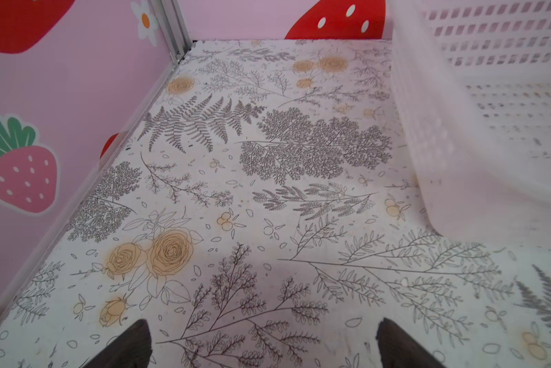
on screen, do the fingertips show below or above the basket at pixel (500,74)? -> below
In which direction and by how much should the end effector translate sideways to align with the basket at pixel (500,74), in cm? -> right by 26.6
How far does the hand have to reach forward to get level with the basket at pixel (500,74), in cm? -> 22.6
